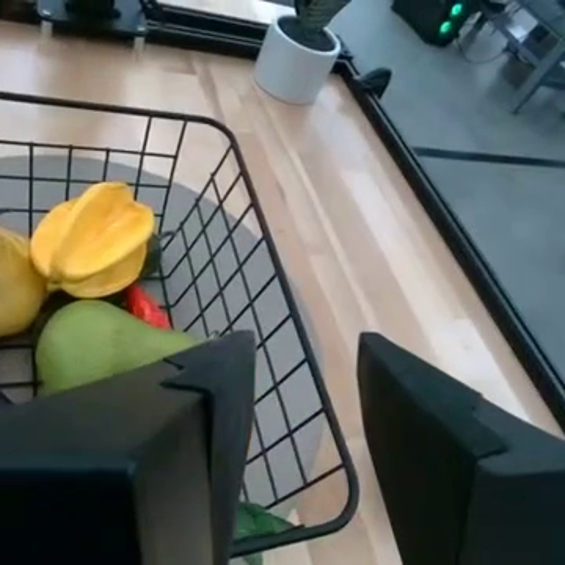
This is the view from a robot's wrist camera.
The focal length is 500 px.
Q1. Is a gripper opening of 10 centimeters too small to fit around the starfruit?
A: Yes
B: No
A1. B

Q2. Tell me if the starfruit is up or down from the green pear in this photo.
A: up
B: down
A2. A

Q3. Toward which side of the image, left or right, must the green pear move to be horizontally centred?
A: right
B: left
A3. A

